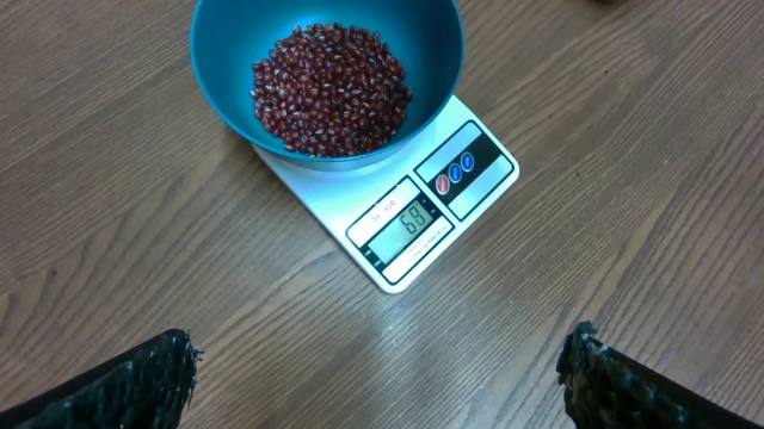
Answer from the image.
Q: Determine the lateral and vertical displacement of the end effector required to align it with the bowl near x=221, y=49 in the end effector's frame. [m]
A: You'd move 0.107 m left and 0.059 m up.
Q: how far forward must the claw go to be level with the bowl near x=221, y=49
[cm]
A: Still 20.6 cm.
